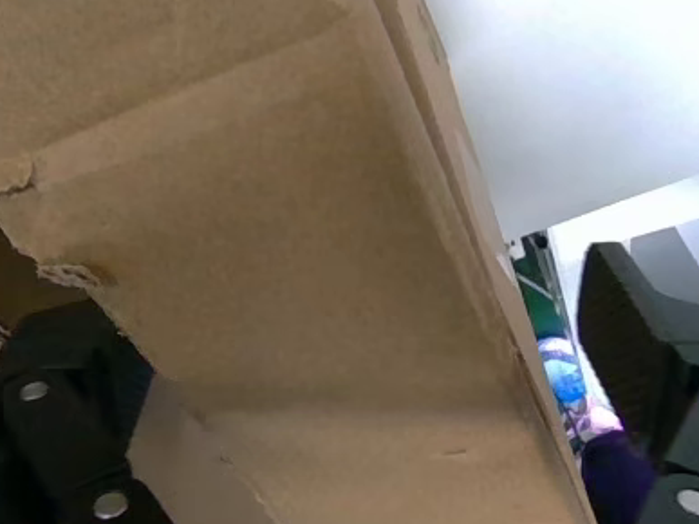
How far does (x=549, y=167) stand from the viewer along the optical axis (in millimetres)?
462

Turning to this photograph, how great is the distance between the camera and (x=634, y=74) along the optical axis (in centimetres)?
41.9

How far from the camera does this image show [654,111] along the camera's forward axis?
43.9 cm

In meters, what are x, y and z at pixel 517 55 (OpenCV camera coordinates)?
(0.085, -0.105, 0.400)

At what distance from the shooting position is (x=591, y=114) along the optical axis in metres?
0.435

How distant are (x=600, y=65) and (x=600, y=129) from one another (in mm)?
44

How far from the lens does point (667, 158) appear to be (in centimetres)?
46.9

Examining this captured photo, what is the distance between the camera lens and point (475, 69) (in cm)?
40.2

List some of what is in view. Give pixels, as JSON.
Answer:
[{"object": "small box", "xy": [228, 158]}]

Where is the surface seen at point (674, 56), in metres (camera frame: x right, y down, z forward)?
(0.168, -0.107, 0.413)

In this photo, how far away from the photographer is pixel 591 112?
0.435m

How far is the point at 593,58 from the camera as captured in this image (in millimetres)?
407
